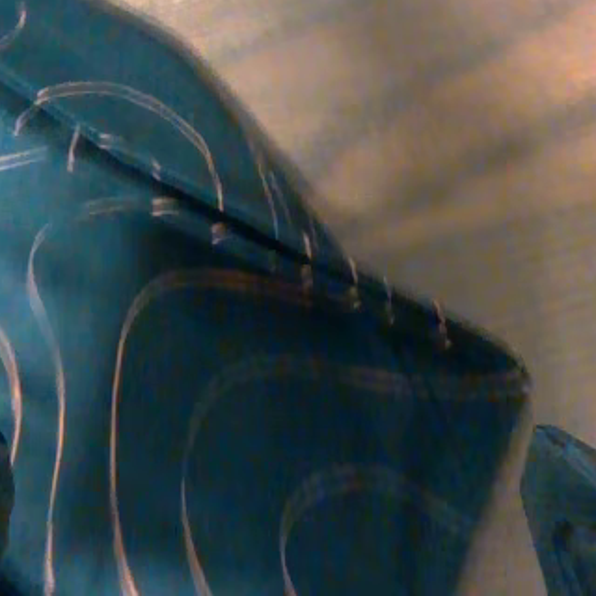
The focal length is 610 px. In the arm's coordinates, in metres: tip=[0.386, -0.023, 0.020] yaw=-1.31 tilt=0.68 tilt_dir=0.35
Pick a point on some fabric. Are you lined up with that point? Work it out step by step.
Fabric: pixel (0, 243)
Going straight down, the gripper lands at: (271, 465)
Offset right in the picture ≈ -0.062 m
Offset up in the picture ≈ 0.047 m
Picture right, in the arm's axes = (cos(yaw), sin(yaw)) = (cos(-1.31), sin(-1.31)) = (0.258, -0.966)
Picture up, in the arm's axes = (-sin(yaw), cos(yaw)) = (0.966, 0.258)
Move = offset right × picture right + offset up × picture up = -0.062 × (0.258, -0.966) + 0.047 × (0.966, 0.258) = (0.029, 0.072) m
Target = tip + move = (0.386, -0.023) + (0.029, 0.072) = (0.415, 0.049) m
Distance to move = √(0.029² + 0.072²) = 0.078 m
Lined up (within 0.02 m)? 0.078 ≥ 0.02, so no
